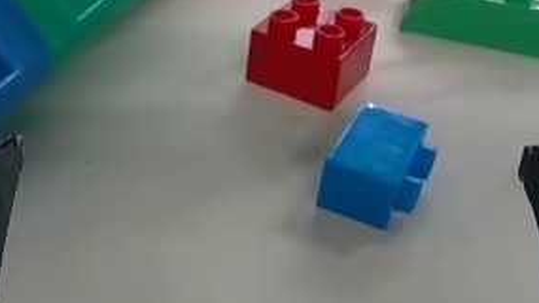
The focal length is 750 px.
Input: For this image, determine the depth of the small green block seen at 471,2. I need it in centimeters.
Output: 27.1 centimeters
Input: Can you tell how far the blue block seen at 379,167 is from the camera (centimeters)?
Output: 18.2 centimeters
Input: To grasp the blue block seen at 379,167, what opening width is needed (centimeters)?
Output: 2.3 centimeters
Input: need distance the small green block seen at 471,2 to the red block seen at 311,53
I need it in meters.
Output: 0.081 meters
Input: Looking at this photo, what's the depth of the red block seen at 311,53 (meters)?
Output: 0.227 meters
